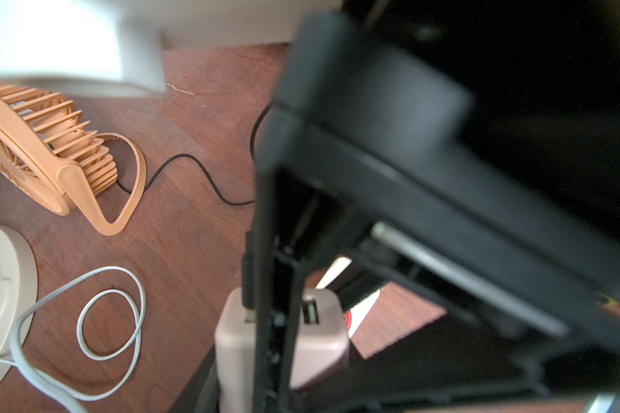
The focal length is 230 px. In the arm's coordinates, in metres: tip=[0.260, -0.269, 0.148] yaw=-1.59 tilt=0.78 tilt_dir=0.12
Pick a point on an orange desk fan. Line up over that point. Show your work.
Orange desk fan: at (21, 125)
Where the gripper would land: (285, 342)
Gap right in the picture ~ -0.217 m
Gap up in the picture ~ 0.139 m
Picture right, in the arm's axes = (cos(yaw), sin(yaw)) = (cos(-1.59), sin(-1.59)) = (-0.019, -1.000)
Picture up, in the arm's axes = (-sin(yaw), cos(yaw)) = (1.000, -0.019)
Move = gap right * picture right + gap up * picture up = -0.217 * (-0.019, -1.000) + 0.139 * (1.000, -0.019) = (0.143, 0.214) m
Target = tip + move = (0.260, -0.269) + (0.143, 0.214) = (0.403, -0.055) m
Length of the move = sqrt(0.143**2 + 0.214**2) = 0.257 m
Lined up already (within 0.02 m)? 0.257 >= 0.02, so no
